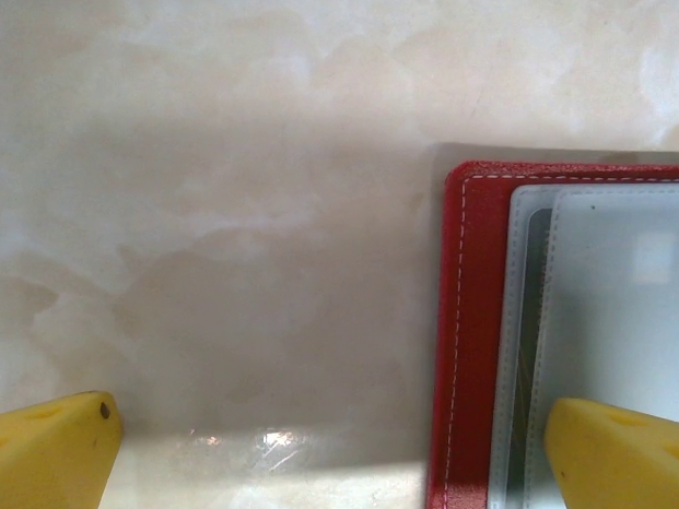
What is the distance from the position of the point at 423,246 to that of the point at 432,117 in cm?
2.7

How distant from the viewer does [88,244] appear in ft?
0.291

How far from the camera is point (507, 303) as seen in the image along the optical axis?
9.2cm

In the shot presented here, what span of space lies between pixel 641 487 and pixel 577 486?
18mm

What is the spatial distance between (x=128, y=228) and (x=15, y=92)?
34 millimetres

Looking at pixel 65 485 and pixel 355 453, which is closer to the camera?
pixel 65 485

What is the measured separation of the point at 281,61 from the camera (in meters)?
0.088

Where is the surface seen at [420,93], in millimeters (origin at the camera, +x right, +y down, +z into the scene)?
(17, -34, 91)

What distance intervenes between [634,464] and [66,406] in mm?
101

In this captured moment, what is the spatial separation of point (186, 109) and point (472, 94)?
0.196 feet

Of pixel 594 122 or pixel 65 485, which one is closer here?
pixel 65 485

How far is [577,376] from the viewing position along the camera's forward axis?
9.5cm

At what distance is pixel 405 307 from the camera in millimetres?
97

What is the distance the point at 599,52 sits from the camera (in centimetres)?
9.3

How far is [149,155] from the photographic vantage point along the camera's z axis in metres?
0.088

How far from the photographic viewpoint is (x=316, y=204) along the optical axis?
9.2 cm

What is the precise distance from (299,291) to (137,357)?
3.9cm

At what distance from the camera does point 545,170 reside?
91mm

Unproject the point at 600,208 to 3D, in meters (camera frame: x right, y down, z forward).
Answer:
(0.053, -0.009, 0.089)

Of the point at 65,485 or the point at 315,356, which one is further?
the point at 315,356

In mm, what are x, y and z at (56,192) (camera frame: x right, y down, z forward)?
(-59, -13, 87)
